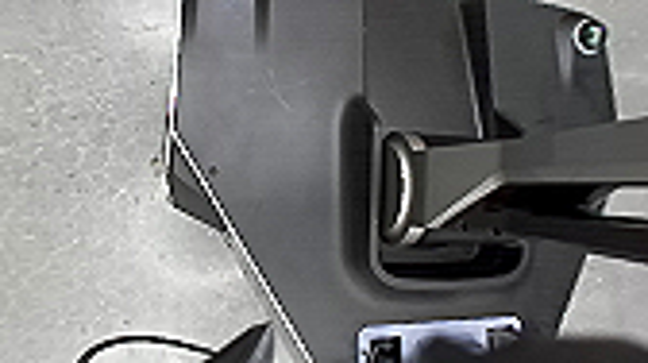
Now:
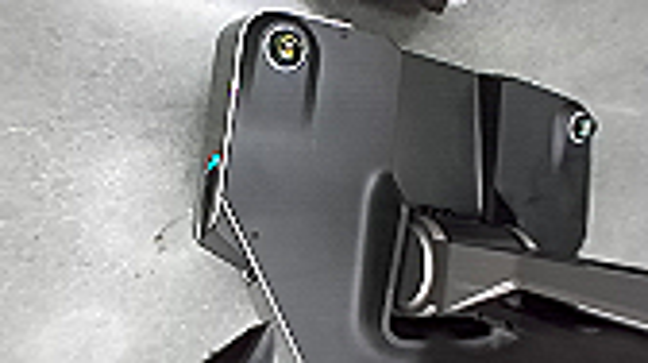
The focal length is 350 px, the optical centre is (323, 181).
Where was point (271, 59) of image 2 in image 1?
out of view
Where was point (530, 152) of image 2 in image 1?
[530, 68]
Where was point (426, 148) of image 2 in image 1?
[407, 77]
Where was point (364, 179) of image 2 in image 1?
[332, 106]
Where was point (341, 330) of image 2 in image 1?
[324, 273]
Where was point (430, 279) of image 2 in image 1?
[409, 196]
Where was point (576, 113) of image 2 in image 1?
[580, 23]
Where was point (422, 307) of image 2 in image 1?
[405, 229]
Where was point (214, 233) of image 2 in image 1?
[175, 179]
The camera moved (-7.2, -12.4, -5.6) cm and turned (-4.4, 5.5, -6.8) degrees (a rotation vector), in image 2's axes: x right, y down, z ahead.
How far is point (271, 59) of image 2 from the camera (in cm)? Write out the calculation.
Same point in image 1: out of view, so can't triangulate
Depth ≈ 43.7 cm
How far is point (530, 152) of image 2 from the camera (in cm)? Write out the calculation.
Same point in image 1: (530, 68)
Lens distortion: small
With the camera's turn undone = (530, 68) rotated by (4.4, -5.5, 6.8) degrees = (504, 67)
Parallax in y = 67 - 152 = -85 px
Pixels from centre = 67 - 181 = -114 px
Depth = (focal length × move down - pixels from centre × move ahead) / parallax = (350 × (-12.4) - (-114) × (-5.6)) / (-85) = (-4340 - 638.4) / (-85) = -4978.4 / (-85) = 58.6 cm
